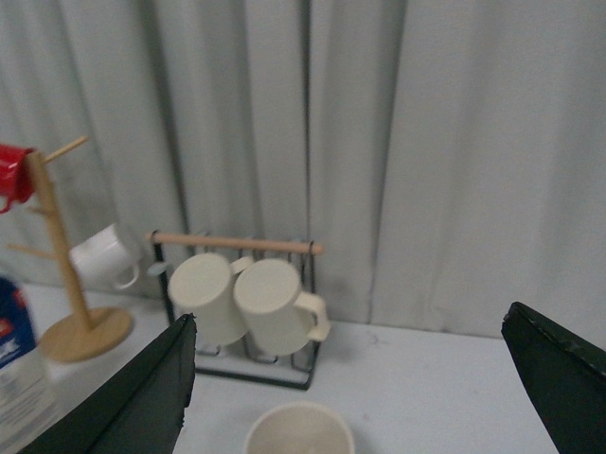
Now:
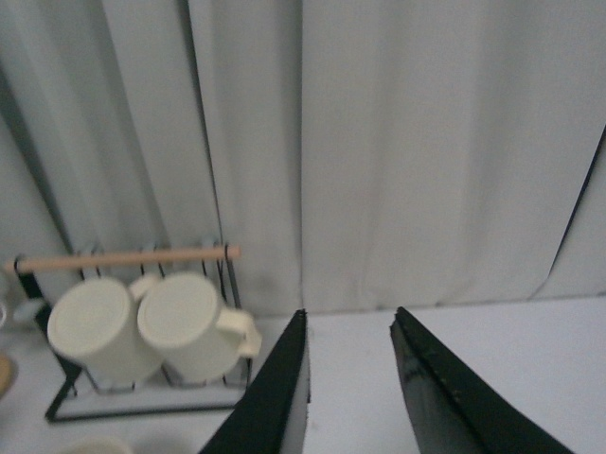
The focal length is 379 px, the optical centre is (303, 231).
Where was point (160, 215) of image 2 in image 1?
[261, 213]
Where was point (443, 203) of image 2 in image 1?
[516, 233]
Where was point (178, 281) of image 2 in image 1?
[269, 263]
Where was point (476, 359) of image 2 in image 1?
hidden
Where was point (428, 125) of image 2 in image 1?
[505, 158]
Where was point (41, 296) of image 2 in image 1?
[165, 262]
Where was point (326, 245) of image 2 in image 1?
[398, 258]
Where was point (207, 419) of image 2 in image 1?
[274, 390]
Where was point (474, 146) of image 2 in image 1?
[551, 181]
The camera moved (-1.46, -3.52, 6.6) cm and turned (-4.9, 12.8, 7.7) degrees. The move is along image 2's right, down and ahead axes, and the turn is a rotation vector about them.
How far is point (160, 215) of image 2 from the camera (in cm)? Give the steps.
Same point in image 1: (261, 213)
Lens distortion: small
With the camera's turn undone = (261, 213) rotated by (4.9, -12.8, -7.7) degrees = (167, 191)
Disparity in y = 191 − 215 = -24 px
Pixels from centre = 191 − 231 = -40 px
Depth = (focal length × move down − pixels from centre × move ahead) ÷ disparity = (379 × (-3.52) − (-40) × 6.6) ÷ (-24) = (-1334.08 − (-264)) ÷ (-24) = -1070.08 ÷ (-24) = 44.6 cm
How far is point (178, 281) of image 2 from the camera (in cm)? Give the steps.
Same point in image 1: (269, 263)
Lens distortion: small
With the camera's turn undone = (269, 263) rotated by (4.9, -12.8, -7.7) degrees = (184, 241)
Disparity in y = 241 − 281 = -40 px
Pixels from centre = 241 − 231 = 10 px
Depth = (focal length × move down − pixels from centre × move ahead) ÷ disparity = (379 × (-3.52) − 10 × 6.6) ÷ (-40) = (-1334.08 − 66) ÷ (-40) = -1400.08 ÷ (-40) = 35.0 cm
